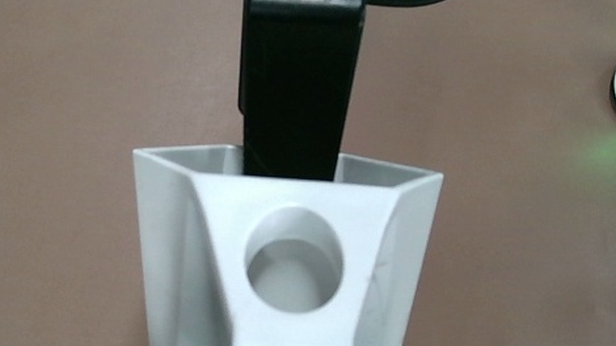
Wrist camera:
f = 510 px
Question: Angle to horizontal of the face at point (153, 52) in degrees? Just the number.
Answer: 0

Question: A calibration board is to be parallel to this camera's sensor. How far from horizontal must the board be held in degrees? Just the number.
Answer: 22

